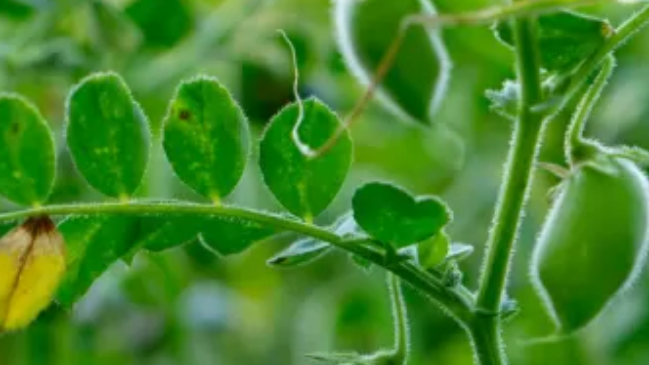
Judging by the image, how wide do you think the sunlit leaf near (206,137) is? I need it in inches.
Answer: 0.4 inches
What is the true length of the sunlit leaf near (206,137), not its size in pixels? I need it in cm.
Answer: 1.3 centimetres
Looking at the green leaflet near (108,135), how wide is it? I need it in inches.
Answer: 0.3 inches
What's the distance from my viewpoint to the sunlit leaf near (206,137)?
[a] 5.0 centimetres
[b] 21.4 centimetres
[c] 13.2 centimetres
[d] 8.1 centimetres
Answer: b
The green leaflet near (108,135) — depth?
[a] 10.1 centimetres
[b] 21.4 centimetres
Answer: b
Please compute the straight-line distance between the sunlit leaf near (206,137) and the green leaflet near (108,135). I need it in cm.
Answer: 1.0 centimetres
